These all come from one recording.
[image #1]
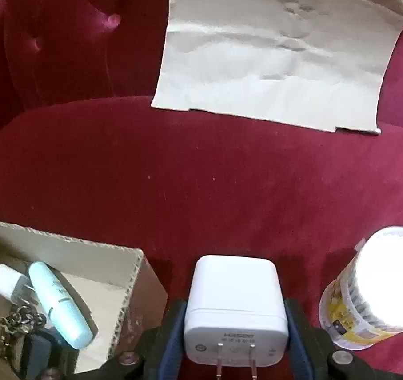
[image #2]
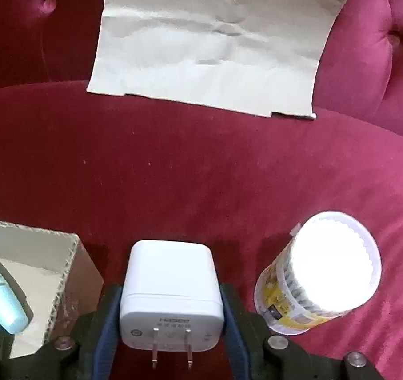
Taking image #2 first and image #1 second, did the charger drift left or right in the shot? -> right
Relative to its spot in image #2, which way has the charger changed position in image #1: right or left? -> right
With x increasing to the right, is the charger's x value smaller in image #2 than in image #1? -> yes
